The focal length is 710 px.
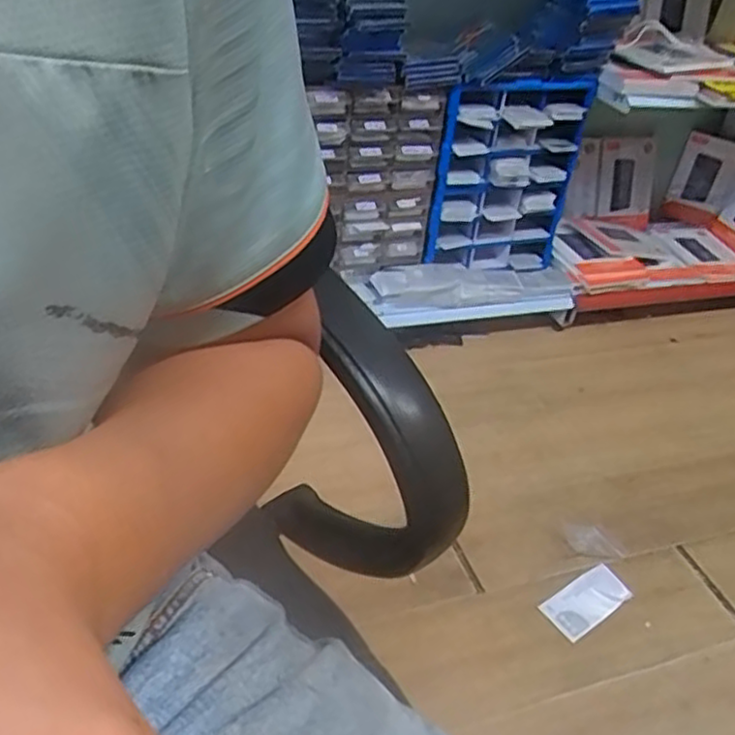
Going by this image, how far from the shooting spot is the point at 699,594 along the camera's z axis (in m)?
1.182

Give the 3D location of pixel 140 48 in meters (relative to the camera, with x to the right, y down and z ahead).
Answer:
(-0.064, -0.090, 0.201)

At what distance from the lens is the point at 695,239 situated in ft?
6.736

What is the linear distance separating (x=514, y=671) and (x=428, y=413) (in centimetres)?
70.9

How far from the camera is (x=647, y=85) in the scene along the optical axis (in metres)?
1.780

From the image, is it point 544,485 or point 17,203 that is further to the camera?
point 544,485

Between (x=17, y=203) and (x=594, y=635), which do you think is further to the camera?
(x=594, y=635)

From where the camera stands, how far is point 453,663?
1.067 m

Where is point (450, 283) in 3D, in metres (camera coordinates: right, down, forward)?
(0.195, -0.197, 1.664)

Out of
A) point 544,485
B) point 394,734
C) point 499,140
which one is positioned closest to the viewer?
point 394,734

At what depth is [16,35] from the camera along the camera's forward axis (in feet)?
0.618

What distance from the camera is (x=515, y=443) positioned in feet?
4.950

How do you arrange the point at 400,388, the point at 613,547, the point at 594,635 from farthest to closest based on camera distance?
the point at 613,547 > the point at 594,635 > the point at 400,388

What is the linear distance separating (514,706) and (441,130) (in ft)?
3.787

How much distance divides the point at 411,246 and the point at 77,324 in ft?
4.872

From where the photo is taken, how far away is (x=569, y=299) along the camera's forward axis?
5.885 ft

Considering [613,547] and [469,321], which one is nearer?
[613,547]

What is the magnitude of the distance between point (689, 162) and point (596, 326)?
2.836ft

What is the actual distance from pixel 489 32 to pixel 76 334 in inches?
60.14

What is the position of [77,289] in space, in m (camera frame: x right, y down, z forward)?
(-0.089, -0.024, 0.219)

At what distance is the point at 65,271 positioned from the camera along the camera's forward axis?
8.42 inches

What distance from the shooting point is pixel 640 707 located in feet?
3.354

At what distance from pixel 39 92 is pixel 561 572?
116.9 centimetres
